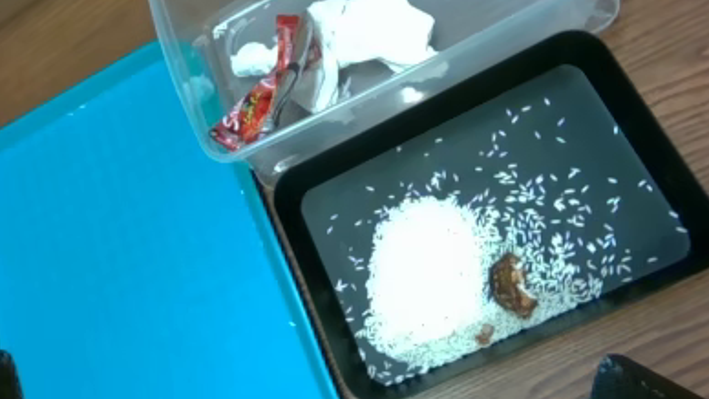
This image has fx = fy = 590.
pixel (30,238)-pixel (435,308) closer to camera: pixel (435,308)
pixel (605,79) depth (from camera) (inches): 18
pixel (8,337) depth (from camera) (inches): 21
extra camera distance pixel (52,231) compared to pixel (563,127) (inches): 3
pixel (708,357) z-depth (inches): 16
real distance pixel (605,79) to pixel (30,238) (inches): 21
